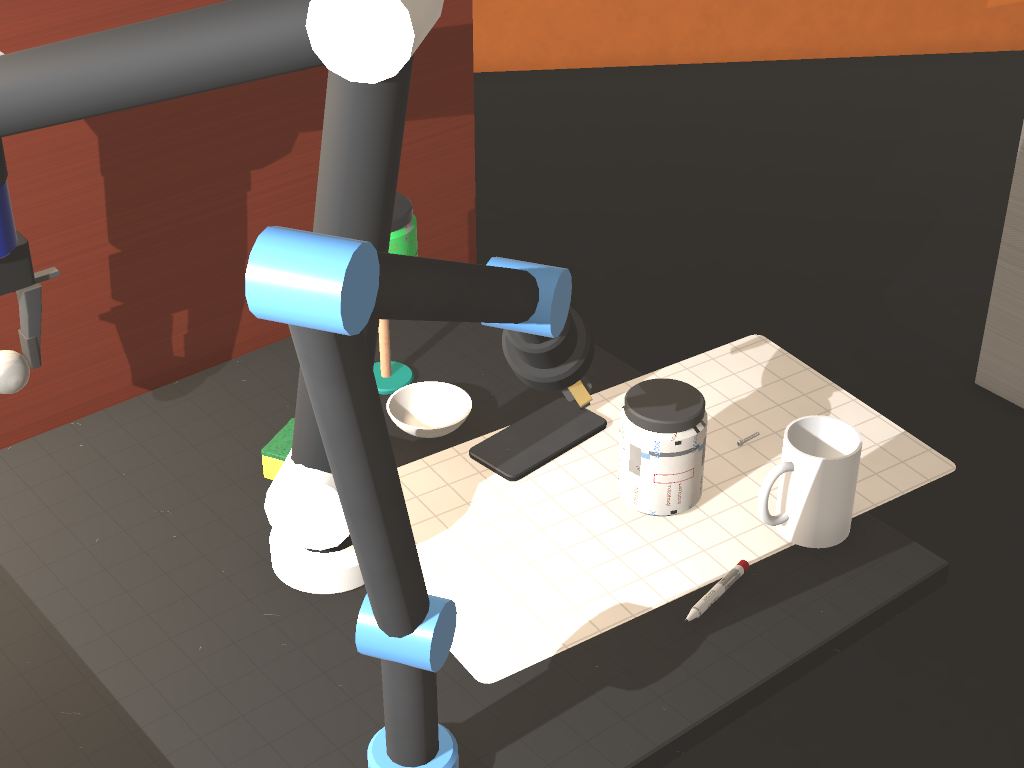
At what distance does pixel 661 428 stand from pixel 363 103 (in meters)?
0.488

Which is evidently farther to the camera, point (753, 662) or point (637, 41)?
point (637, 41)

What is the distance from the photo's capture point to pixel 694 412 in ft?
5.261

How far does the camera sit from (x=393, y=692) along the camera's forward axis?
50.48 inches

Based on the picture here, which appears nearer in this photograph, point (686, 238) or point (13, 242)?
point (13, 242)

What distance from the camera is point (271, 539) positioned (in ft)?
5.164

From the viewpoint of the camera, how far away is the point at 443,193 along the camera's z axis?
201.2 cm

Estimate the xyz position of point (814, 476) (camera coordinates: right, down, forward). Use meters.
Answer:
(0.293, 0.090, 1.567)

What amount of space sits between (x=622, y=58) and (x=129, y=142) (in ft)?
9.761

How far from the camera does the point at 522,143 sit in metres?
4.100

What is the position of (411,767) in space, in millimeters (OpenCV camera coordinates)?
(-82, 314, 1323)

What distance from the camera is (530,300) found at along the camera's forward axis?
127.2 cm

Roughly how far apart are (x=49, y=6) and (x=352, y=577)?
0.628 meters

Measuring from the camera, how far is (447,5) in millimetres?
1887

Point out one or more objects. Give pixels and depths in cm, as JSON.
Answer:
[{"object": "mug", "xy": [814, 482], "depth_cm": 157.1}, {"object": "bowl", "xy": [429, 408], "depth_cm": 181.3}]

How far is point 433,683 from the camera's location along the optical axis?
50.80 inches

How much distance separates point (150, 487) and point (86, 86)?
517 mm

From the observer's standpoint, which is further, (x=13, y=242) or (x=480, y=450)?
(x=480, y=450)
